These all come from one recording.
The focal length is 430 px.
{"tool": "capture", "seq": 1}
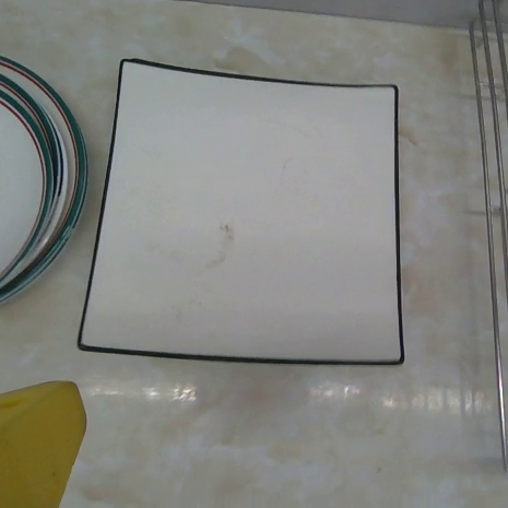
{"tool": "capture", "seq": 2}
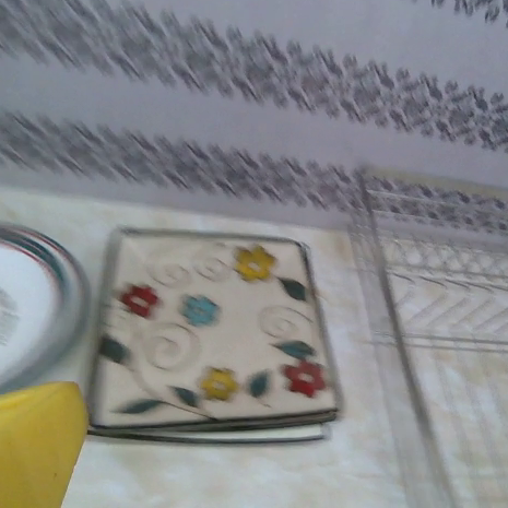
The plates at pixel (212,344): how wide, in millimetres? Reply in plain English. I'd estimate 220 mm.
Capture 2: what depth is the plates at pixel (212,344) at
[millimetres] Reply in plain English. Around 408 mm.
